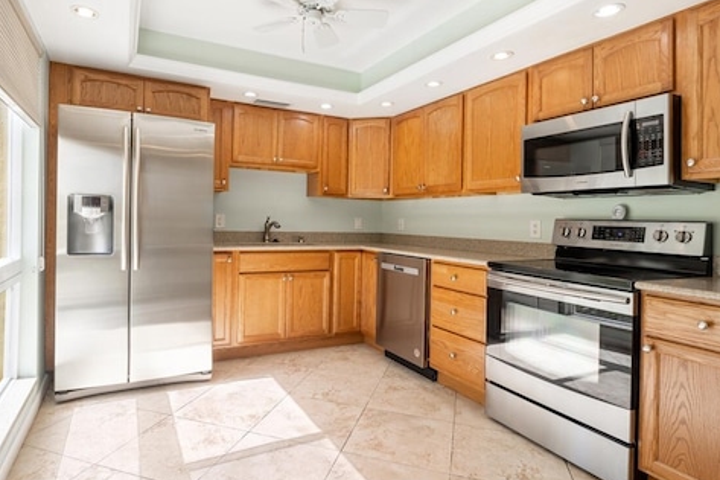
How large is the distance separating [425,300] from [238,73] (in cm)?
213

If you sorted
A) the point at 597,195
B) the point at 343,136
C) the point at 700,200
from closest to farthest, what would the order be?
the point at 700,200, the point at 597,195, the point at 343,136

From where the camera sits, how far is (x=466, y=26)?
2.59 meters

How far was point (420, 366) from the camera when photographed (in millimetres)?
3158

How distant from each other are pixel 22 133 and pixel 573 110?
3211 millimetres

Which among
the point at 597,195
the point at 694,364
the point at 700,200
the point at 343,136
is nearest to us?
the point at 694,364

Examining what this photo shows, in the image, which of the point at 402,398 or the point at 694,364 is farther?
the point at 402,398

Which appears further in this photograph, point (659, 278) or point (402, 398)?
point (402, 398)

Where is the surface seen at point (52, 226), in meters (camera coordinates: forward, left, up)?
(2.56, 1.97, 0.09)

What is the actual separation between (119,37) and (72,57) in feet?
1.72

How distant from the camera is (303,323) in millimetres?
3598

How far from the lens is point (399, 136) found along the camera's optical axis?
387 centimetres

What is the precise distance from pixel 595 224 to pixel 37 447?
3203 millimetres

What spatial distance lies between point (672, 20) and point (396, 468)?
2410 millimetres

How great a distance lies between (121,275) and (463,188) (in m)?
2.43

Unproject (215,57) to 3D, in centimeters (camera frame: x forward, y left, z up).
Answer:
(299, 106, 134)

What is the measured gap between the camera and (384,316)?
11.6 ft

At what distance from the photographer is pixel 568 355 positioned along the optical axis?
84.7 inches

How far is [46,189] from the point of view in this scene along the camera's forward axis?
2.53 metres

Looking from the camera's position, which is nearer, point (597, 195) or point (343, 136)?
point (597, 195)

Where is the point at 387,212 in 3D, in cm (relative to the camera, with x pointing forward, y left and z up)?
(452, -27, 30)

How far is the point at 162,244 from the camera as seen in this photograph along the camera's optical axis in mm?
2706

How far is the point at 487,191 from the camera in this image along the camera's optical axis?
3072 millimetres
